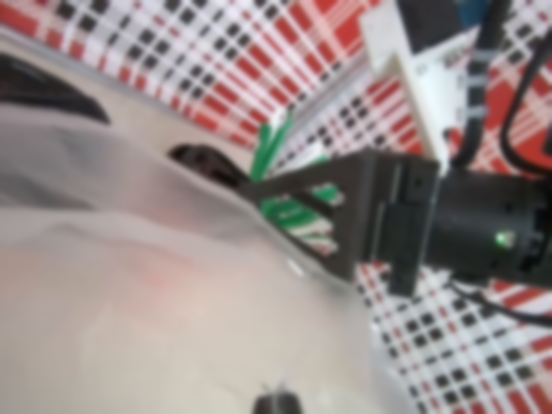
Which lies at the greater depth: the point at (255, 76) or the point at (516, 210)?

The point at (255, 76).

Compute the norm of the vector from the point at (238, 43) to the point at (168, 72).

14 centimeters.

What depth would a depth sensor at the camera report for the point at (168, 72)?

61 centimeters.

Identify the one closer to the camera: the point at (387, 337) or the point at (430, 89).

The point at (430, 89).

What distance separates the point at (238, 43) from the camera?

62 centimeters.

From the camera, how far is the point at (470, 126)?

18 centimeters.

